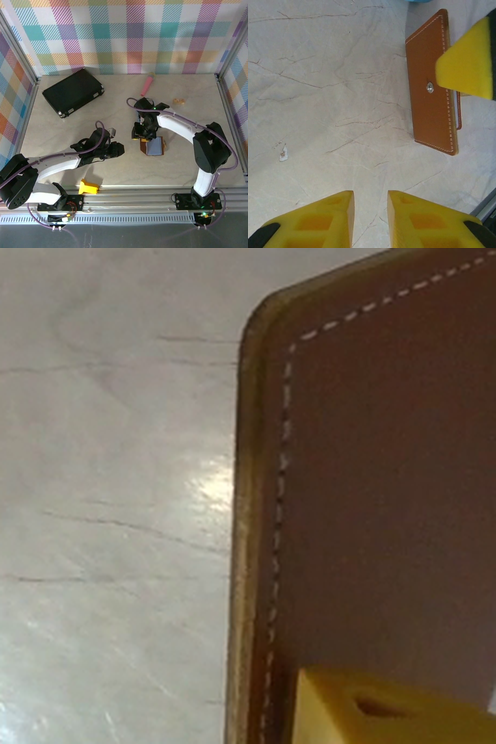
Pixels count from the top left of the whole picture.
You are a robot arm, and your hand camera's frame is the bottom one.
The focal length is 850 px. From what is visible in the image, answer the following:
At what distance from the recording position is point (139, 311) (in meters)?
0.146

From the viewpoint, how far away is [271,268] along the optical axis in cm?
13.8

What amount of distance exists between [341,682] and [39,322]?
92 mm

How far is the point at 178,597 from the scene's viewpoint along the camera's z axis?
0.586 feet

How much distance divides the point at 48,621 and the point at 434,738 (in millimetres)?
127

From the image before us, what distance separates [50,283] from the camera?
0.147 m

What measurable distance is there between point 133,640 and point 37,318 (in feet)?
0.246

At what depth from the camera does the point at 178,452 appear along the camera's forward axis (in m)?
0.160

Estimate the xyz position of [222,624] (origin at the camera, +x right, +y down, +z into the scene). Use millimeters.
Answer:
(-6, 26, 180)

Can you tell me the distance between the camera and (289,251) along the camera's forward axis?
0.445 feet

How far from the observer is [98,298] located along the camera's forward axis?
0.146 metres

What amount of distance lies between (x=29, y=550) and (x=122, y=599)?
0.89 inches

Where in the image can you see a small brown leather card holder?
(392, 476)

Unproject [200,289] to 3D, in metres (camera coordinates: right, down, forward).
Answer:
(-0.008, -0.035, 0.142)

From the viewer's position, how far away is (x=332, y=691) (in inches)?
3.41
